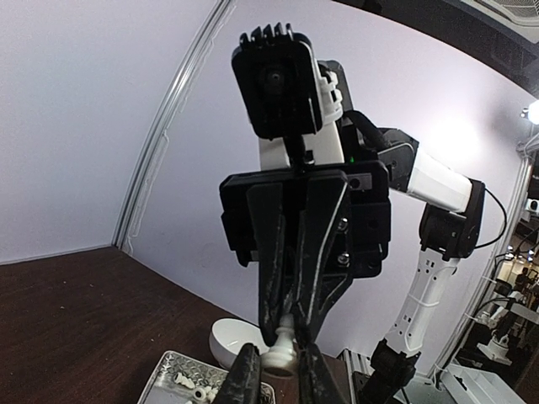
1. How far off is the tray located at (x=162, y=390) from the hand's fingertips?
roughly 34.7 cm
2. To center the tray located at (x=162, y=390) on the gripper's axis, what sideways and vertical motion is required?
left by 16.5 cm; down by 27.9 cm
